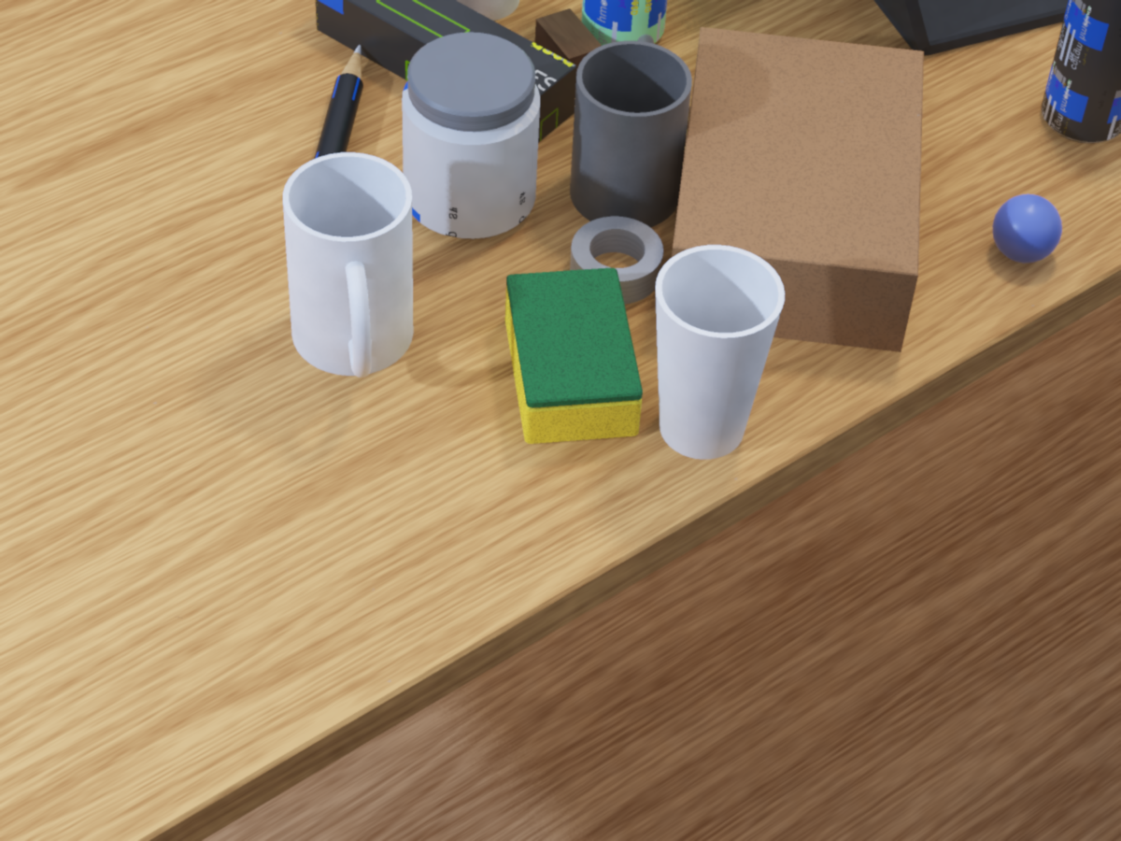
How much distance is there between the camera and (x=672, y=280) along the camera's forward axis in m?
1.190

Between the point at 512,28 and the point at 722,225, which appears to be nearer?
the point at 722,225

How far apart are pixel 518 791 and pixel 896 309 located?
29.33 inches

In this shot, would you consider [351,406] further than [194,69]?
No

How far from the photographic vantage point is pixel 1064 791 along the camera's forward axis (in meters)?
1.902

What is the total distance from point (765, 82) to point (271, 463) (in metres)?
0.373

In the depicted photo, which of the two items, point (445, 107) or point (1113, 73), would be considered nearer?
point (445, 107)

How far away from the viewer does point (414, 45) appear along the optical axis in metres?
1.402

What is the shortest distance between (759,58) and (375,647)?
44.4 cm

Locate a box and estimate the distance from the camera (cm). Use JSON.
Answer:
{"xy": [810, 177], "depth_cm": 129.4}

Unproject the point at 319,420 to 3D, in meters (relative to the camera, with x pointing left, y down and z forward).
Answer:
(0.130, 0.000, 1.243)

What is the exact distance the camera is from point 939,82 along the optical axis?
1.449 m

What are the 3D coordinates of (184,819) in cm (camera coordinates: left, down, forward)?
(17.7, 18.8, 108.0)

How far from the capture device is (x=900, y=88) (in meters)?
1.348

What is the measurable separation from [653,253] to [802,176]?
95 mm

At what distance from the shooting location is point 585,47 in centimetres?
142.4

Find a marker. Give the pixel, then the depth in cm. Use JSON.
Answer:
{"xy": [342, 108], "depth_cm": 138.3}

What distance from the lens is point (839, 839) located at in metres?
1.863

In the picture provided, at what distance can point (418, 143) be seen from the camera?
1293 millimetres
